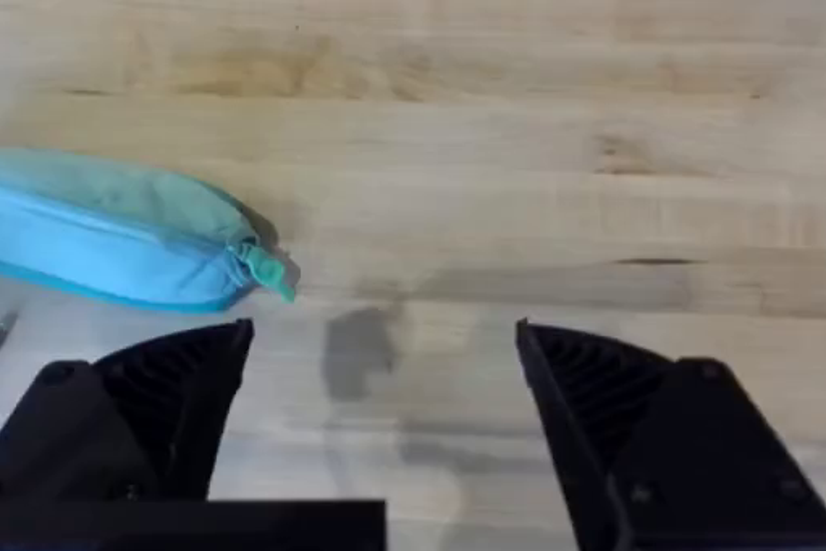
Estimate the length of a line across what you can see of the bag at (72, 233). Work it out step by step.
True size ≈ 8.9 cm
Edges: (62, 289), (87, 156)
Size in the image = √((87 − 62)² + (289 − 156)²) = 135 px
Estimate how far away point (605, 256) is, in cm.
39.4
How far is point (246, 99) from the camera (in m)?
0.409
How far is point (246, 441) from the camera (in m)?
0.396
